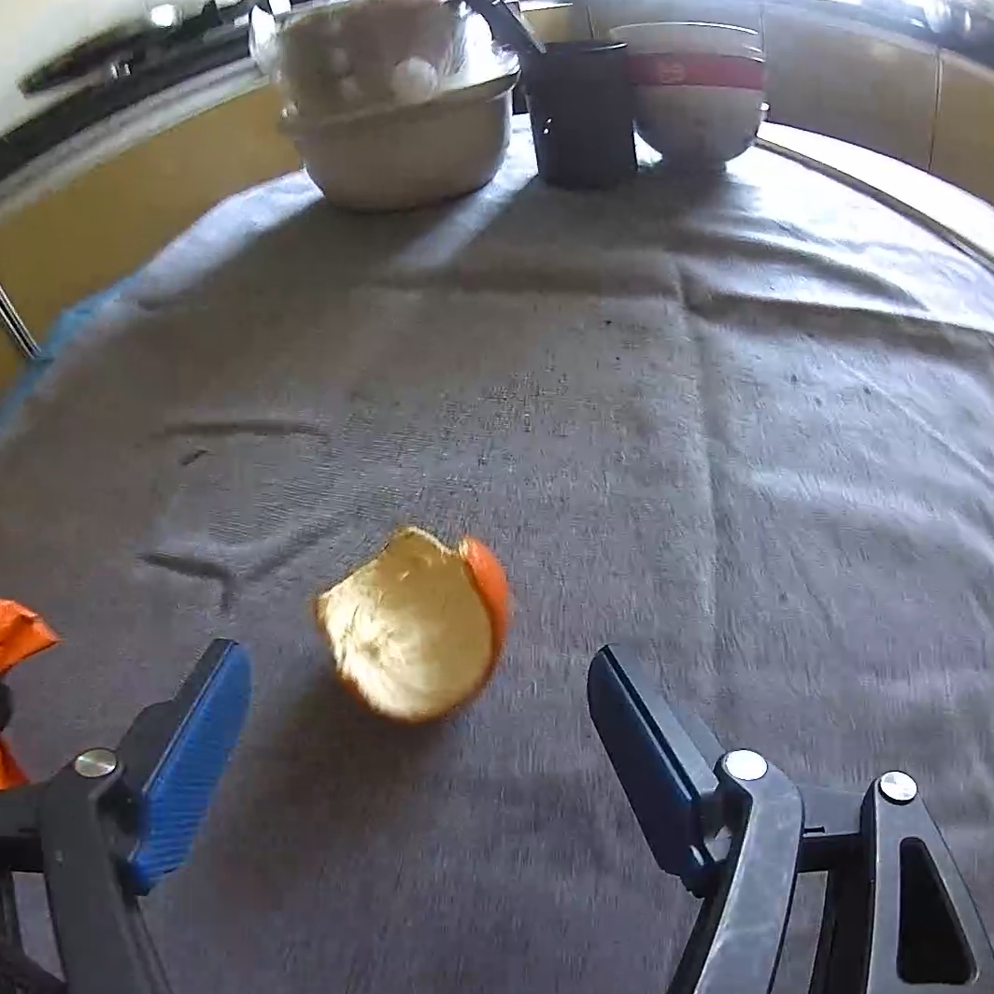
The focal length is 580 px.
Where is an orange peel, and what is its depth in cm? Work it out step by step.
Location: (418, 634)
Endpoints: (348, 687), (499, 561)
Apparent size = √((499 - 348)² + (687 - 561)²) = 197 px
Physical size ≈ 4.5 cm
Distance from the camera = focal length · physical size / apparent size = 580 · 4.5 / 197 = 13.2 cm
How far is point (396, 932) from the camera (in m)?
0.108
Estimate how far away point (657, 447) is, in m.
0.186
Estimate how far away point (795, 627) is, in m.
0.133
